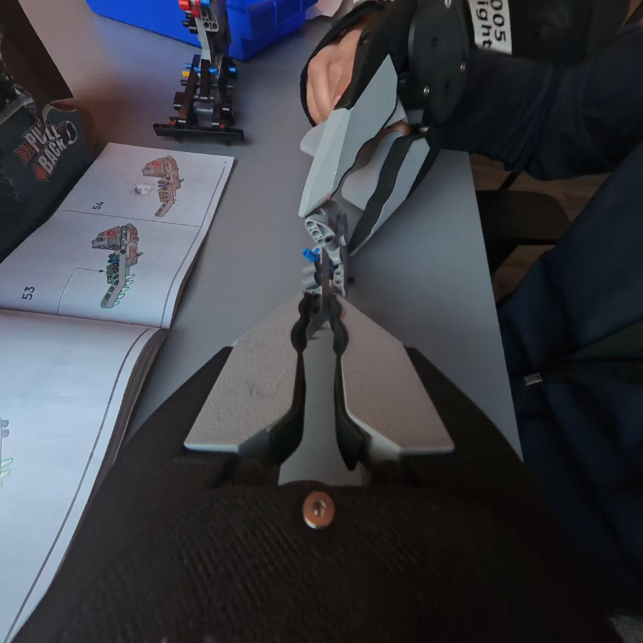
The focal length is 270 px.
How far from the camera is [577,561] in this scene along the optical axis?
0.752 feet

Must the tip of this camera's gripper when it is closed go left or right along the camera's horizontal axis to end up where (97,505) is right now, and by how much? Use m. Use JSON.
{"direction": "left", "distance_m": 0.045}

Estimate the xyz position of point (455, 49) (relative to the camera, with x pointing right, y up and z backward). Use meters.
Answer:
(0.088, 0.180, -0.178)

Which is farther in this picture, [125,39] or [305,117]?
[125,39]

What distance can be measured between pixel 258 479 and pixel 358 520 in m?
0.022

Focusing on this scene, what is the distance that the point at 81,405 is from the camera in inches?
5.82

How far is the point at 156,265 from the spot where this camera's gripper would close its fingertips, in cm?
13.8

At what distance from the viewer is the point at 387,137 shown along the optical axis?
21.7cm

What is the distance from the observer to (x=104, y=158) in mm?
260

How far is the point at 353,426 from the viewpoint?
0.069m

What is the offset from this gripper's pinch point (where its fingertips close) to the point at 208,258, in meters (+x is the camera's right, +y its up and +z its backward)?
(-0.091, 0.036, -0.066)

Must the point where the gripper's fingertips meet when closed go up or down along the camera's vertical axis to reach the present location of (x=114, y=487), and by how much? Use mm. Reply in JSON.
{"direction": "down", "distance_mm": 50}

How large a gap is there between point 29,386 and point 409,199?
321mm

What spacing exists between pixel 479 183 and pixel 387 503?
179.8cm

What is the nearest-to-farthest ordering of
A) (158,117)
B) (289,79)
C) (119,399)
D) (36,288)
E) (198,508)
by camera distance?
1. (198,508)
2. (119,399)
3. (36,288)
4. (158,117)
5. (289,79)

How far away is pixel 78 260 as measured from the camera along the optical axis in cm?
20.0

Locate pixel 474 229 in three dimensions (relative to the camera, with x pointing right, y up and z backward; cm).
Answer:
(14.7, 8.9, -26.1)

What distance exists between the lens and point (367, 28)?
0.152m

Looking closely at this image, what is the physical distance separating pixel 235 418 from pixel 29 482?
0.150m

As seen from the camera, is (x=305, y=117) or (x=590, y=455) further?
(x=305, y=117)

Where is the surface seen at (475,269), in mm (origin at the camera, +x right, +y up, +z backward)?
(135, 46, -237)

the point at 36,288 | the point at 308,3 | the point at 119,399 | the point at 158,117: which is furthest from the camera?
the point at 308,3

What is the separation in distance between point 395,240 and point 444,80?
11.1 centimetres

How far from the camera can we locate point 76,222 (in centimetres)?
22.1

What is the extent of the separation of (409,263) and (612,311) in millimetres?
153

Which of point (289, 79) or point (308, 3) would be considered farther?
point (308, 3)

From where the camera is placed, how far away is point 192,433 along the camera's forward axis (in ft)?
0.220
